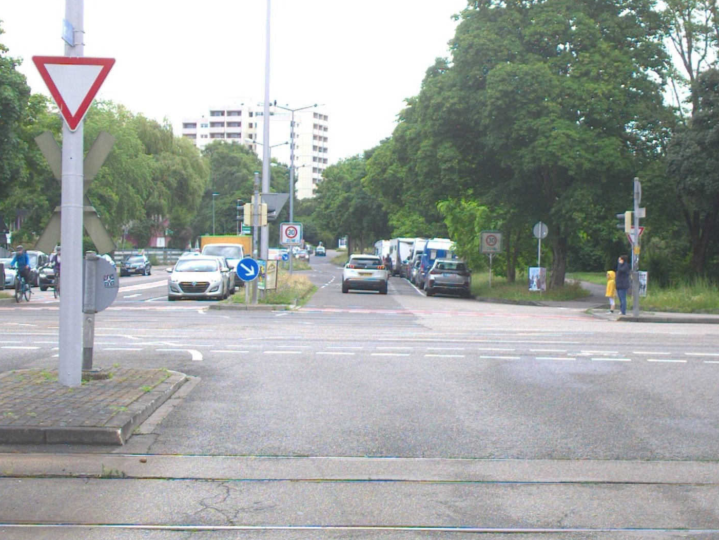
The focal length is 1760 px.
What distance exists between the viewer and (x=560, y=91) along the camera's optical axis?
212ft

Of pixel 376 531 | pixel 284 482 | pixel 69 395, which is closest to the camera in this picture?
pixel 376 531

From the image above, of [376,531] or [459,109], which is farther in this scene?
[459,109]

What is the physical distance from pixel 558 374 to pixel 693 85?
46.8m

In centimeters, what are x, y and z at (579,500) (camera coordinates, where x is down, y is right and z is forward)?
(144, 138, 1110)

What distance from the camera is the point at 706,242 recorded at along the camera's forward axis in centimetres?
7007

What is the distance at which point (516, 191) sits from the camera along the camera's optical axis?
2667 inches

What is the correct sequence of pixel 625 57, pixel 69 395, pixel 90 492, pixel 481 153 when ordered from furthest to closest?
pixel 481 153, pixel 625 57, pixel 69 395, pixel 90 492

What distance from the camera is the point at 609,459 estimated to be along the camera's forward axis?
13.6 m

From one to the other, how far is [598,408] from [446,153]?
51344mm

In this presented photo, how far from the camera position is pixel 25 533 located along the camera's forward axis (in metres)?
9.49

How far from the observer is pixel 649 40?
69.2 m

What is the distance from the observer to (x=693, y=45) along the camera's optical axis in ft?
229

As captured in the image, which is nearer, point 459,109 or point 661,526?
point 661,526

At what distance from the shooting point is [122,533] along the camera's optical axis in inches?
378

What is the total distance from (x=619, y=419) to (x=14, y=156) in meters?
38.0

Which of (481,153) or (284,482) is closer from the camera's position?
(284,482)

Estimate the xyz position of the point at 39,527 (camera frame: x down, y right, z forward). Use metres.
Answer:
(1.42, -1.78, 9.72)

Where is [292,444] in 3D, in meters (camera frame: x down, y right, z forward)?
(1.37, -0.53, 13.87)

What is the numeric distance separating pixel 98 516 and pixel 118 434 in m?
3.53

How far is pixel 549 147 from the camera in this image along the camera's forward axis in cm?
6479

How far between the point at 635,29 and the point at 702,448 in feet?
176

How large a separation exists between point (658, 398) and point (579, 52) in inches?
1952
